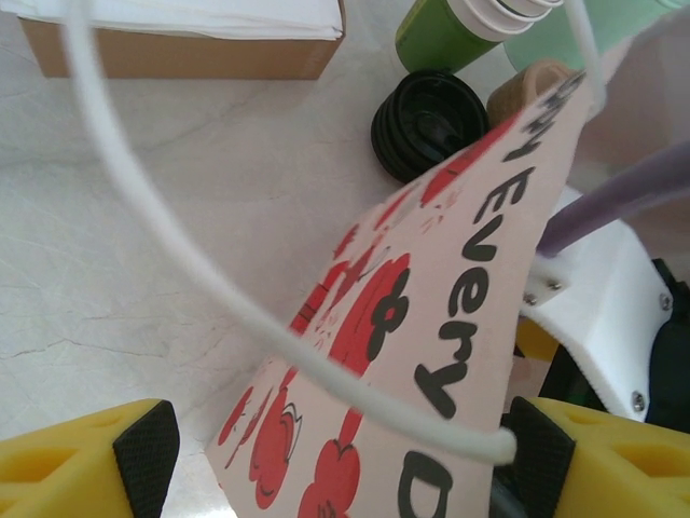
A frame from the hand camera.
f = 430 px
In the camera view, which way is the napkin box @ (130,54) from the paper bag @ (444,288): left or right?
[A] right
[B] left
[B] left
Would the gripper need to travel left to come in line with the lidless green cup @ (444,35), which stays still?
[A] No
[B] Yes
[A] No
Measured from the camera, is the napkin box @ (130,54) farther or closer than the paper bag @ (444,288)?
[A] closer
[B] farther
[B] farther
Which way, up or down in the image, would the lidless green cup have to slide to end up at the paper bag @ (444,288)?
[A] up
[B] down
[B] down
